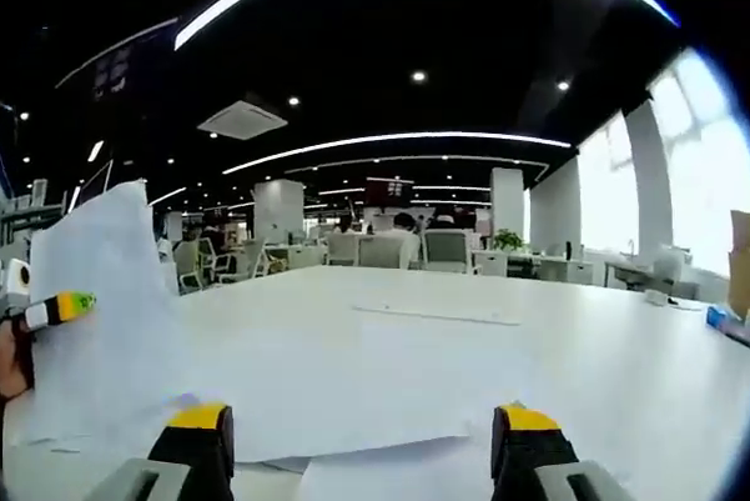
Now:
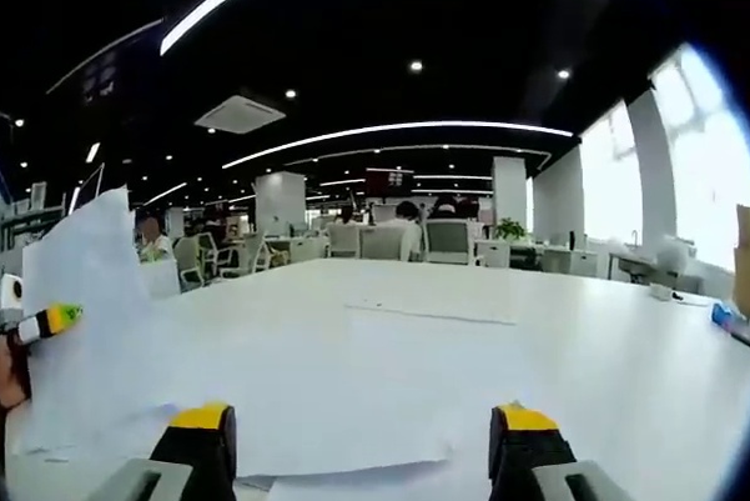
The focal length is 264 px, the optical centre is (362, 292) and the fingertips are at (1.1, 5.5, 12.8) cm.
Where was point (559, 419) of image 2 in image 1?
[559, 418]
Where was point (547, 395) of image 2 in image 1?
[548, 394]
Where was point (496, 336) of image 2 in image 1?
[497, 338]
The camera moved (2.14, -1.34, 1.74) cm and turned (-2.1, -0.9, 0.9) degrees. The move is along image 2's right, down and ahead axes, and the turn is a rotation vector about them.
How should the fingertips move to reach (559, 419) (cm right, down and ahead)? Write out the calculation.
Same point in image 1: (559, 418)
Lens distortion: too large to triangulate
Estimated depth ≈ 15.6 cm
Right of the camera ≈ 16.7 cm
Down from the camera ≈ 10.7 cm
From the fingertips = (right, down, depth) - fingertips = (16.7, 10.7, 15.6) - (1.1, 5.5, 12.8) = (15.6, 5.2, 2.8) cm
Is that point where the fingertips would close? no
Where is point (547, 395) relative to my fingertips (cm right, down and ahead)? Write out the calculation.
Same point in image 1: (548, 394)
Lens distortion: too large to triangulate
Estimated depth ≈ 19.1 cm
Right of the camera ≈ 17.6 cm
Down from the camera ≈ 9.8 cm
From the fingertips = (right, down, depth) - fingertips = (17.6, 9.8, 19.1) - (1.1, 5.5, 12.8) = (16.5, 4.3, 6.3) cm
Is that point where the fingertips would close? no
